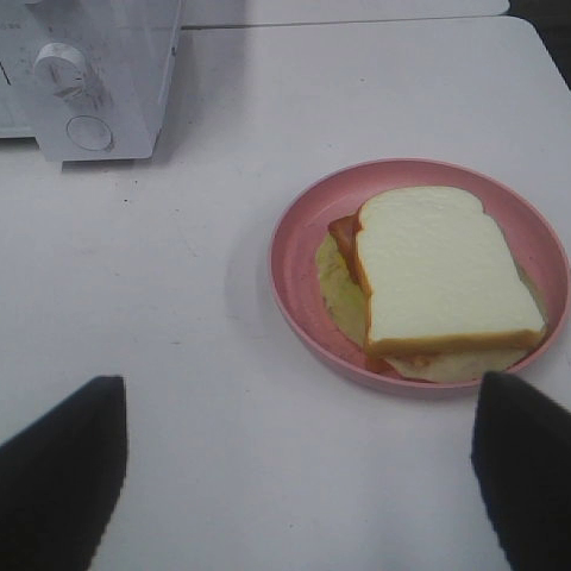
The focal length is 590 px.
(1) From the wrist camera view, how far is the pink plate at (294, 244) from the fingertips (metres)?
Solution: 0.34 meters
(2) Is the gripper to the left of the sandwich at (438, 280) in the image? Answer yes or no.
Solution: yes
(3) How much farther forward along the gripper's axis is the sandwich at (438, 280) than the fingertips (metres)?
Solution: 0.25 meters
